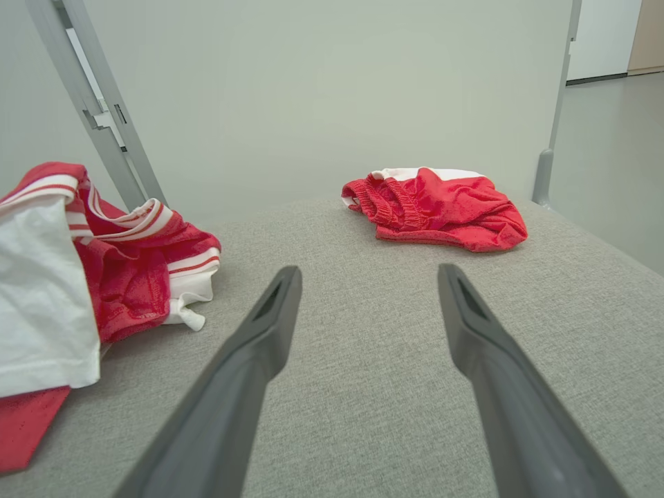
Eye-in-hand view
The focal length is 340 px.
**Question:** With the spot at pixel (595, 386) as zero, what's the depth of the spot at pixel (68, 63)? No need to be exact.
**Answer:** 0.41 m, approximately.

**Question:** How far into the scene is the spot at pixel (497, 126), counting from the camera? No need to be exact.
**Answer:** That's 0.82 m.

**Question:** Is the spot at pixel (82, 381) further back in the scene than the spot at pixel (517, 416)?
**Answer:** Yes

**Question:** Please tell me the depth of the spot at pixel (386, 404) as seen from the camera. No need to be exact.
**Answer:** It's 0.20 m away.

